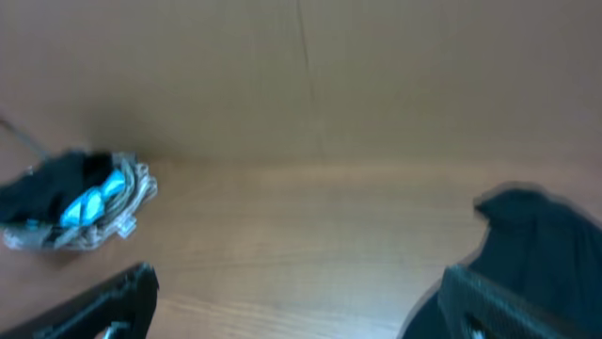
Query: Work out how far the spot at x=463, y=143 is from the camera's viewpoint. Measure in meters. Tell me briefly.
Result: Along the camera's viewing axis, the spot at x=463, y=143 is 0.658 meters out.
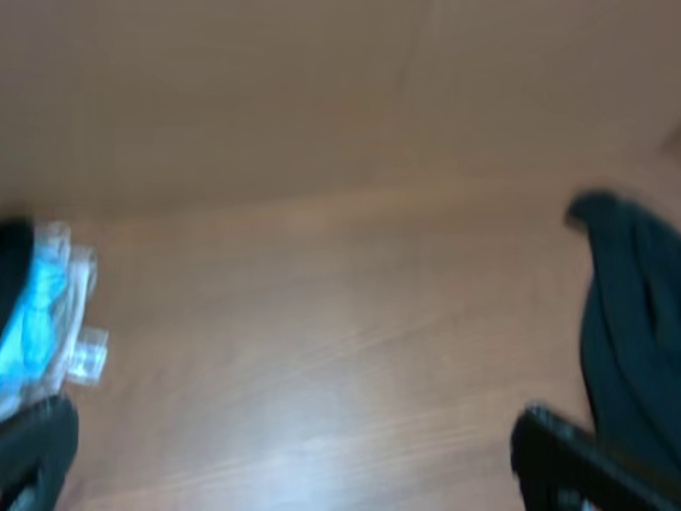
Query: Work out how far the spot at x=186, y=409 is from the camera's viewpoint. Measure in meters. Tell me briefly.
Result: Along the camera's viewing axis, the spot at x=186, y=409 is 0.498 meters out.
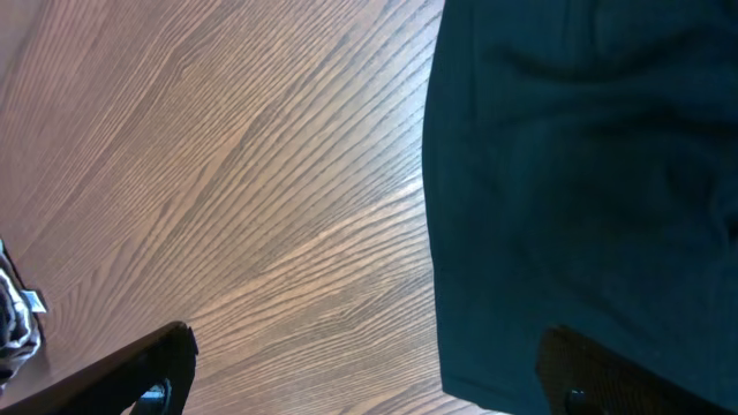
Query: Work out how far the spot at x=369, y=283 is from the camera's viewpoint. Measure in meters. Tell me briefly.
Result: Along the camera's viewing axis, the spot at x=369, y=283 is 0.333 meters out.
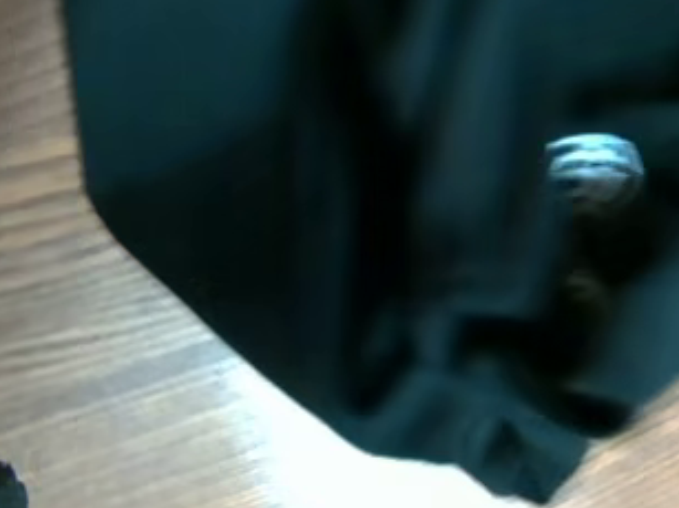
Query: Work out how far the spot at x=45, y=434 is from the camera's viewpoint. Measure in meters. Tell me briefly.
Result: Along the camera's viewing axis, the spot at x=45, y=434 is 0.220 meters out.
